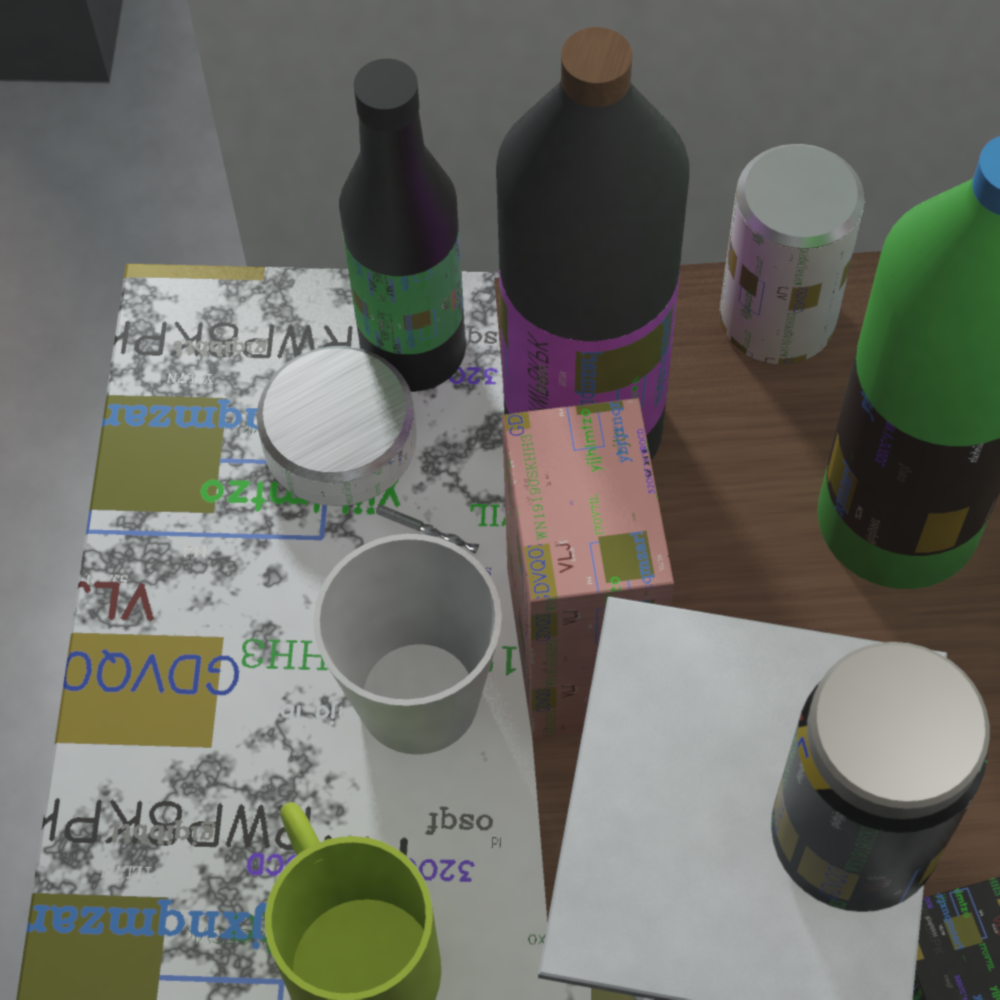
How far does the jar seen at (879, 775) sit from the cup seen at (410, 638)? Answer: 40.0 cm.
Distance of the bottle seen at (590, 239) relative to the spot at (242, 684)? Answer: 31.7 cm.
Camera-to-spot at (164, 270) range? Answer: 119.6 cm.
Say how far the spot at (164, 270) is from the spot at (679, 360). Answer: 30.2 cm.
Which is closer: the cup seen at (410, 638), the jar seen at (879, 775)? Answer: The jar.
